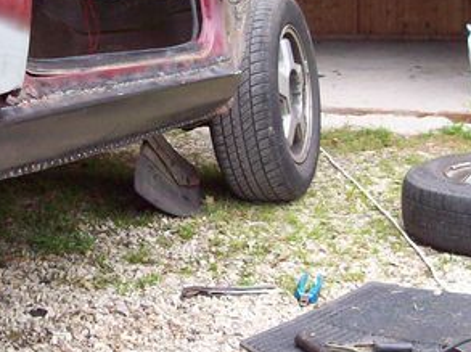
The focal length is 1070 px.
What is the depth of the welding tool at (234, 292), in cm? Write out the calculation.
Edges: (180, 292), (275, 287)
Real size across the line of sight ≈ 18.7 cm
Size in pixels = sqrt((275 - 180)^2 + (292 - 287)^2) = 95 px
Depth = focal length * real size / size in pixels = 1070 * 18.7 / 95 = 210.6 cm
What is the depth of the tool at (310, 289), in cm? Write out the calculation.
Edges: (308, 273), (308, 305)
Real size across the line of sight ≈ 6.3 cm
Size in pixels = 305 - 273 = 32 px
Depth = focal length * real size / size in pixels = 1070 * 6.3 / 32 = 210.7 cm
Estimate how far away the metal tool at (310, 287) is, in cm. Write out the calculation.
Edges: (308, 273), (308, 305)
Real size across the line of sight ≈ 6.3 cm
Size in pixels = 305 - 273 = 32 px
Depth = focal length * real size / size in pixels = 1070 * 6.3 / 32 = 210.7 cm
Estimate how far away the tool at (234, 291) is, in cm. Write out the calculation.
Edges: (180, 292), (275, 287)
Real size across the line of sight ≈ 18.7 cm
Size in pixels = sqrt((275 - 180)^2 + (292 - 287)^2) = 95 px
Depth = focal length * real size / size in pixels = 1070 * 18.7 / 95 = 210.6 cm
